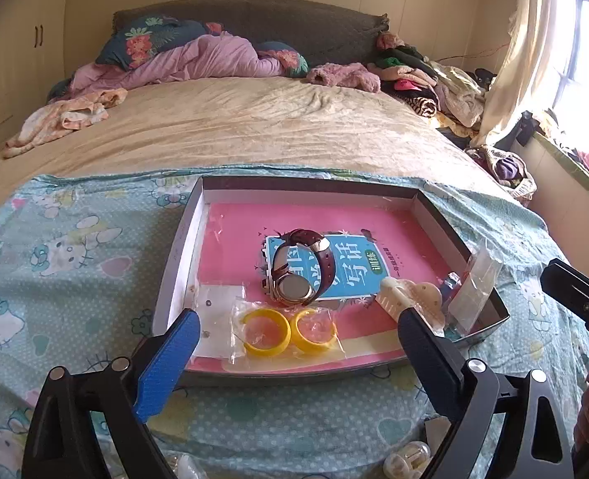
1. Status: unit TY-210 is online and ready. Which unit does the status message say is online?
TY-210
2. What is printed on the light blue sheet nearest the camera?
Cartoon animals, hearts and small dots
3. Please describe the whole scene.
A bedroom is seen past dark gripper fingers, with an open box of small items resting on a patterned sheet on a bed. Behind it is a beige bed cover with pillows and a pink blanket near the headboard. Clothes are piled up on the right, near a curtained window.
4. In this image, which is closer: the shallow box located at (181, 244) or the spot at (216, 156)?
The shallow box located at (181, 244)
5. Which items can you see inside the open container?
A watch, two yellow rings in clear plastic, a blue card, a beige object and small clear packets
